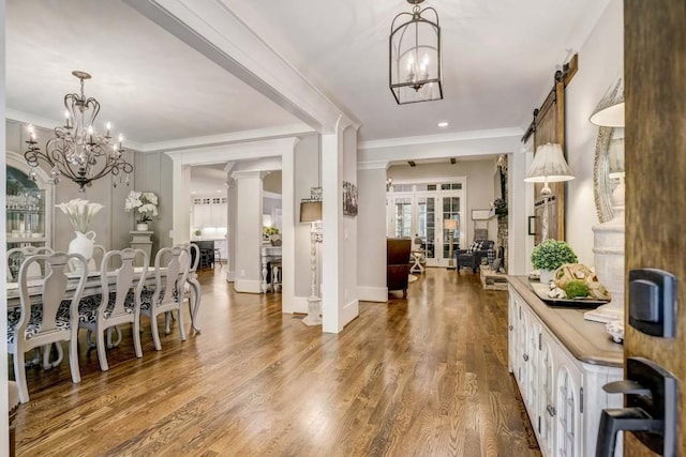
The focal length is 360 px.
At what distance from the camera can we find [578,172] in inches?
101

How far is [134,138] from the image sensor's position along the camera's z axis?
5676mm

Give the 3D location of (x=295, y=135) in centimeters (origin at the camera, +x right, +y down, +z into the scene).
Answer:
(-67, -131, 507)

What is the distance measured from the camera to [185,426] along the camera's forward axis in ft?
7.09

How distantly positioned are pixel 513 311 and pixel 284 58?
263 centimetres

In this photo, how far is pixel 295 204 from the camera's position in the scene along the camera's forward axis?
5219 mm

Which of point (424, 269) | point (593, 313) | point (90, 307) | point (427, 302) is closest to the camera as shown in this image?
point (593, 313)

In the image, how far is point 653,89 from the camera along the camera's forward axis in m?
0.47

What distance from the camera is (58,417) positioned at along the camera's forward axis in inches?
89.0

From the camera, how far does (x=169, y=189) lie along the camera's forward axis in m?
6.07

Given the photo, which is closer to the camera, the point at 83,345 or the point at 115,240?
the point at 83,345

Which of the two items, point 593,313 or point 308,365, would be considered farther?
point 308,365

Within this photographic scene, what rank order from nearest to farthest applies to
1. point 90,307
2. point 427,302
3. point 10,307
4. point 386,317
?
point 10,307
point 90,307
point 386,317
point 427,302

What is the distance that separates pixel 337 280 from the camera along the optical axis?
4145mm

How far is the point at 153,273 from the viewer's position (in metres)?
3.73

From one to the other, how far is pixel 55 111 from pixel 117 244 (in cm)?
222

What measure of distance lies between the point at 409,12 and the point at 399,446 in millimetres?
2649

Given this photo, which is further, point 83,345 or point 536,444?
point 83,345

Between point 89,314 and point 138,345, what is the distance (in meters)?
0.51

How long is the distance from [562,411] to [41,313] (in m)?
3.67

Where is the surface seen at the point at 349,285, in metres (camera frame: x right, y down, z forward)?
(0.09, 0.73, 4.67)

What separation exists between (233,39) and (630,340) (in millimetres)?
2583

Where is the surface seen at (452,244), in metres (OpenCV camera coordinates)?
(3.21, 0.47, 10.59)
